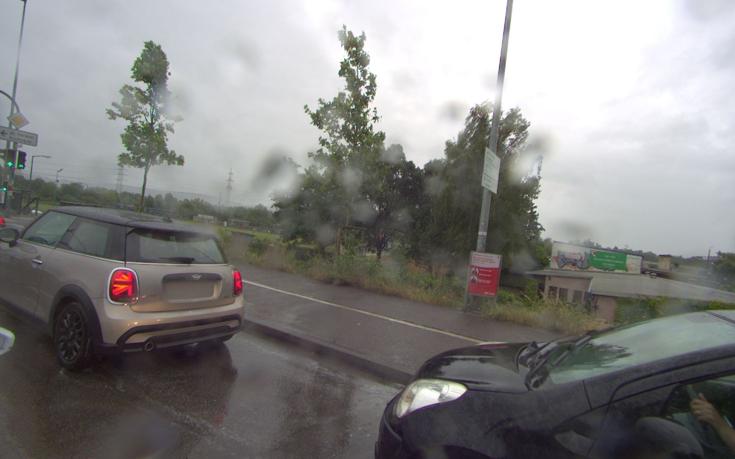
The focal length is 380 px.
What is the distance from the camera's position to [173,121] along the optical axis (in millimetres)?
18019

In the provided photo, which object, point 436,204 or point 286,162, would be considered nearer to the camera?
point 436,204

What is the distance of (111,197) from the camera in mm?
20882

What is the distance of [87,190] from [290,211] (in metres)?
26.1

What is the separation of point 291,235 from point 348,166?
3234 centimetres

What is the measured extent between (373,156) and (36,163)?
18404 millimetres

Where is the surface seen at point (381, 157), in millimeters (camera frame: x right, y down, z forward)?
(333, -2188, 10349)

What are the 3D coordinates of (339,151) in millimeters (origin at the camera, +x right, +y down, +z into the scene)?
(-780, -2219, 9890)

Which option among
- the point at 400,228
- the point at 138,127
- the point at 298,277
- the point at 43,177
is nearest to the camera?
the point at 298,277

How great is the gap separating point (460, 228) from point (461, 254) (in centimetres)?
232

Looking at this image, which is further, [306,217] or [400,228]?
[306,217]

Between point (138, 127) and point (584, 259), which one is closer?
point (138, 127)

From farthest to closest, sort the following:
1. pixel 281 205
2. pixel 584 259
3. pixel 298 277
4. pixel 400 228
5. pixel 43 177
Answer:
pixel 584 259 → pixel 281 205 → pixel 400 228 → pixel 43 177 → pixel 298 277

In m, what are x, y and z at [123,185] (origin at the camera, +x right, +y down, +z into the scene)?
(-13.74, -2.90, 21.09)

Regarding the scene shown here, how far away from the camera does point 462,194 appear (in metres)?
34.3

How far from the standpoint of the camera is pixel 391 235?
142ft

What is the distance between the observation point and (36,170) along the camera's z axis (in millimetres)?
18869

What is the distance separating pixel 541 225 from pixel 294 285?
4892cm

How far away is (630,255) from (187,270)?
182 feet

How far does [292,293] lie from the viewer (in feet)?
25.4

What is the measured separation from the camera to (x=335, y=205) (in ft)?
135

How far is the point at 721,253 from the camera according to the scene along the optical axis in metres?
71.8

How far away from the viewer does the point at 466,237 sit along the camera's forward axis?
34.7 meters
